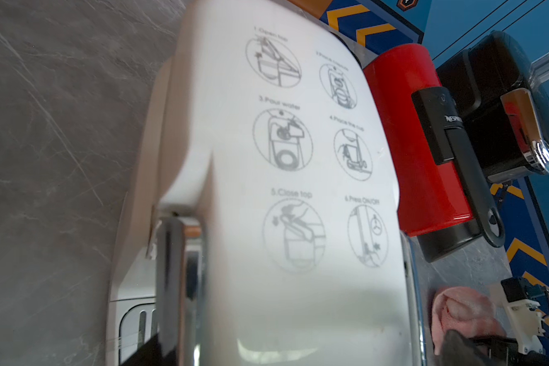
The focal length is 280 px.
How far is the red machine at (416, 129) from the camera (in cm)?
26.9
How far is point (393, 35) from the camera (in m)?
0.646
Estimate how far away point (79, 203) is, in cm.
25.0
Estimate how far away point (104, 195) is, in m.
0.262
